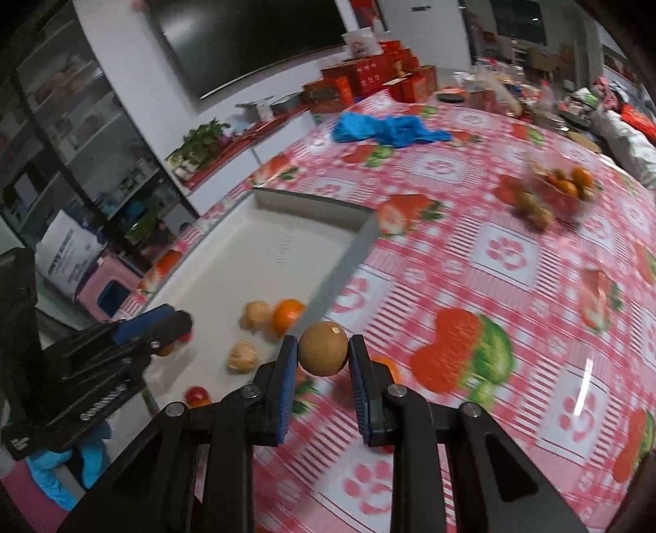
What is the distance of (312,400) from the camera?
0.623ft

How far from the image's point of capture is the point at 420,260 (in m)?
0.24

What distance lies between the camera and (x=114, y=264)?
2.865 feet

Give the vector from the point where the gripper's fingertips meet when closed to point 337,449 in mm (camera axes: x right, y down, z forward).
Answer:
(11, 92, 31)

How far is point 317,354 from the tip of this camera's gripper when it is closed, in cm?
1.8

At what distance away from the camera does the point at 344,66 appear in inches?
55.22

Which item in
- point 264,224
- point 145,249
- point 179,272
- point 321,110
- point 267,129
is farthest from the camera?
point 321,110

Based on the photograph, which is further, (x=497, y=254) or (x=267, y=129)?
(x=267, y=129)

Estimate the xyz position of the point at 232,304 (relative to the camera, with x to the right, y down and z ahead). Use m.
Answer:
(-0.101, 0.027, 0.273)

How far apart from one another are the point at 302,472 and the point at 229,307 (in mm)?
190

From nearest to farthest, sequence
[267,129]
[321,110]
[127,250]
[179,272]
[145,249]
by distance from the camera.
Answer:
[179,272], [127,250], [145,249], [267,129], [321,110]

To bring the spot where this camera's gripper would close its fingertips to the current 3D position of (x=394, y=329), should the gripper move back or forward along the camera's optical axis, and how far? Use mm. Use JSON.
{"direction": "forward", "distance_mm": 76}

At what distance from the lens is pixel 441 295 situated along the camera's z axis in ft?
0.68

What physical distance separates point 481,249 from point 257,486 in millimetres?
305

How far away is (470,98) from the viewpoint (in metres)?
0.53

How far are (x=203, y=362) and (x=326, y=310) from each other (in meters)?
0.14

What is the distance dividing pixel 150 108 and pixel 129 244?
0.91 metres

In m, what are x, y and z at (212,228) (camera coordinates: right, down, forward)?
(-0.154, -0.074, 0.329)

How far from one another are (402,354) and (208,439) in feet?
0.53

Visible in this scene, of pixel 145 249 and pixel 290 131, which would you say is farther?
pixel 290 131

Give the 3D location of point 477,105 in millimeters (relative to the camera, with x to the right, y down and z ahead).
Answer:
(472, -530, 514)

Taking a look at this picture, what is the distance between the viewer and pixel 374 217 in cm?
24.2

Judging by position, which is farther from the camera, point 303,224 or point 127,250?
point 127,250

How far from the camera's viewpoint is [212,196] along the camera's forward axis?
4.771 ft

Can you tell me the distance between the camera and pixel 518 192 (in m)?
0.24

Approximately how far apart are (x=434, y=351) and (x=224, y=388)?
193 mm

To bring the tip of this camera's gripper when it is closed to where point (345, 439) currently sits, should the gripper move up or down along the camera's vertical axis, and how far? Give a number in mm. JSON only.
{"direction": "down", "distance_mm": 84}
